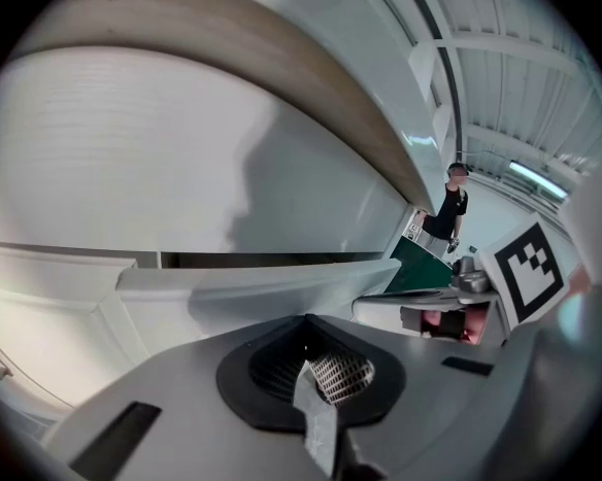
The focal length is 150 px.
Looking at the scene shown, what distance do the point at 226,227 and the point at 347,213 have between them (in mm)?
101

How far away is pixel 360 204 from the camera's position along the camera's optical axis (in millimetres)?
137

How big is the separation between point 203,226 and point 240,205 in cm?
2.1

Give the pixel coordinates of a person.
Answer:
[450, 213]

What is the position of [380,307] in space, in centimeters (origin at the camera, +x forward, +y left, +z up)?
(13.0, -7.6, -6.4)

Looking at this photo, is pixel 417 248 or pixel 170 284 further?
pixel 417 248

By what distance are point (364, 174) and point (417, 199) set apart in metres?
0.10

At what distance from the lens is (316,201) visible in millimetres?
113

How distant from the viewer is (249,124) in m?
0.06

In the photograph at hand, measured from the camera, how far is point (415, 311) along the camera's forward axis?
0.10 meters

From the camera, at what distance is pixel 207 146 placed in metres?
0.06

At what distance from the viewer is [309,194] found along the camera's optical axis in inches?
4.23

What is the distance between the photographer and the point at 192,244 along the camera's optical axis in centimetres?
7.6

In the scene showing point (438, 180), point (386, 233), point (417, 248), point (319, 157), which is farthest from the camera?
point (417, 248)

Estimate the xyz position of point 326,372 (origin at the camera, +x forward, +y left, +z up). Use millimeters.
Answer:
(82, -16, -86)

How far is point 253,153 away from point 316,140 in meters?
0.05

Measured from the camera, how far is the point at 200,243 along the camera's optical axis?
7.9 cm

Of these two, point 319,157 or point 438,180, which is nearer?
point 319,157
